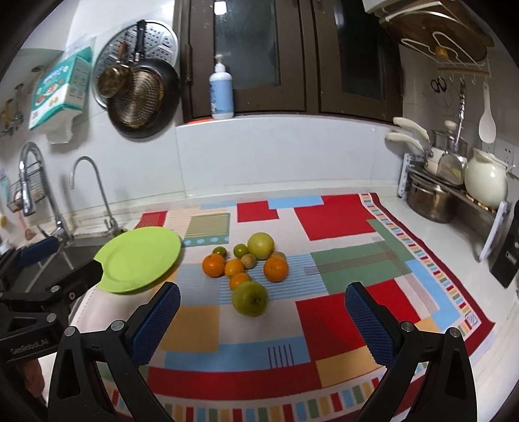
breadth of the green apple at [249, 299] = 4.9 centimetres
